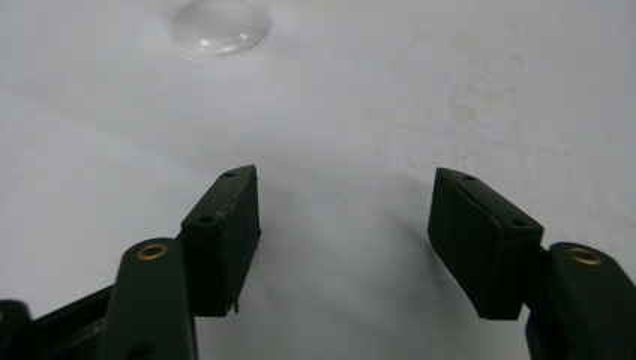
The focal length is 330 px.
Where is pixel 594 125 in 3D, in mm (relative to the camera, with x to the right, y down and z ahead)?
(122, -24, 142)

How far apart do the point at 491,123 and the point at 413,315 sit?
0.292ft

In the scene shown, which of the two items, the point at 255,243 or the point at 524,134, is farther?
the point at 524,134

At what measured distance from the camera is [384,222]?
115mm

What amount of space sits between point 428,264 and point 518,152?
0.214 feet

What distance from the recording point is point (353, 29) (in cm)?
16.5

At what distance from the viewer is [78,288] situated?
99 mm

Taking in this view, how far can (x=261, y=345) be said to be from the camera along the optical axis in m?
0.094

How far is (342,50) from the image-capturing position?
0.157m

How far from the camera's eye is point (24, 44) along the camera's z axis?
14.8 cm

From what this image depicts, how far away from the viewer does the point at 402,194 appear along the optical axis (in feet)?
0.395

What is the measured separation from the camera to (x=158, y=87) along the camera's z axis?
140 millimetres

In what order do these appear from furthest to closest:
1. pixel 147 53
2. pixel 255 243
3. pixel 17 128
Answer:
pixel 147 53, pixel 17 128, pixel 255 243

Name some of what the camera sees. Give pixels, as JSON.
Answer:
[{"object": "small clear cup", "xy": [219, 26]}]

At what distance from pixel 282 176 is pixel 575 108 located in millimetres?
135

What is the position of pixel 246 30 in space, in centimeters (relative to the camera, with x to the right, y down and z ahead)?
(-3.5, -7.3, 16.0)
